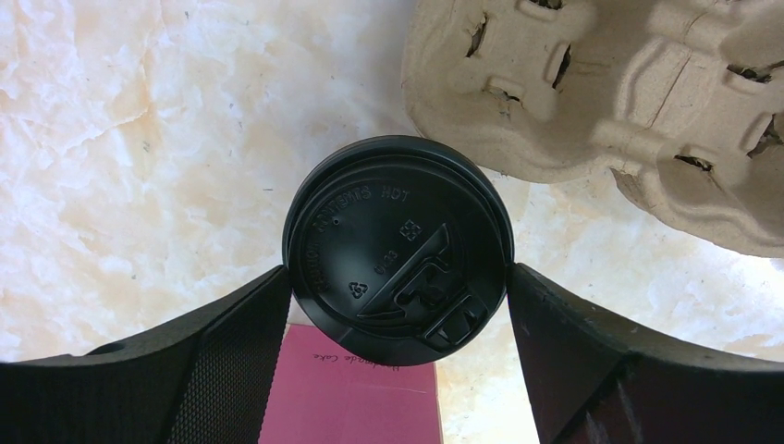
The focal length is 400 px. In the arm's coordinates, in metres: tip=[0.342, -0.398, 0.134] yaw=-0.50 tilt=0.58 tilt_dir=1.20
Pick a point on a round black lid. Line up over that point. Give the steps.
Round black lid: pixel (398, 254)
Going straight down, the gripper lands at: (398, 273)
Gap right in the picture ≈ 0.000 m
Gap up in the picture ≈ 0.008 m
Picture right, in the arm's axes = (cos(yaw), sin(yaw)) = (cos(-0.50), sin(-0.50)) = (0.878, -0.479)
Picture up, in the arm's axes = (-sin(yaw), cos(yaw)) = (0.479, 0.878)
Move = gap right × picture right + gap up × picture up = 0.000 × (0.878, -0.479) + 0.008 × (0.479, 0.878) = (0.004, 0.007) m
Goal = tip + move = (0.342, -0.398) + (0.004, 0.007) = (0.346, -0.391) m
Length of the move = √(0.004² + 0.007²) = 0.008 m
Lined up before the move (within 0.02 m)? 0.008 < 0.02, so yes
